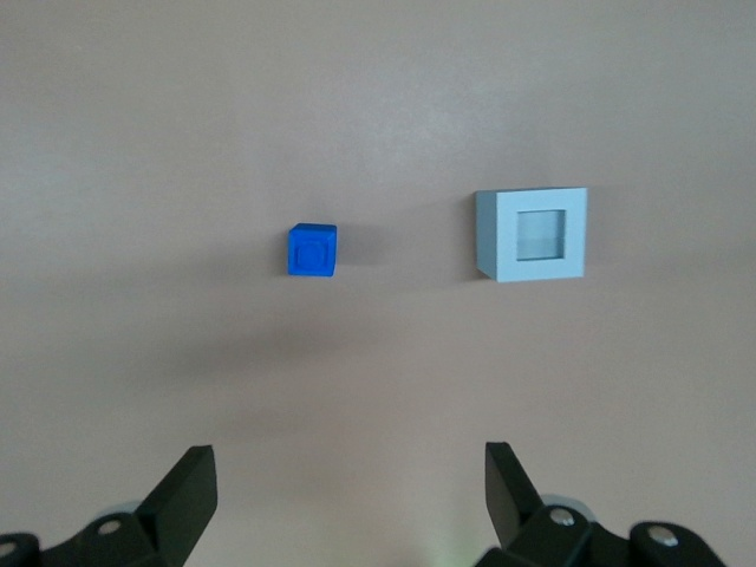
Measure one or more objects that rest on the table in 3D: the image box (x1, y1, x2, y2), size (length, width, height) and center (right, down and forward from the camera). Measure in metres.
1. blue cube: [288, 223, 337, 276]; [0.049, 0.045, 0.075]; [-0.067, -0.038, 0.490] m
2. light blue square block: [476, 188, 587, 282]; [0.100, 0.091, 0.084]; [0.159, -0.057, 0.493] m

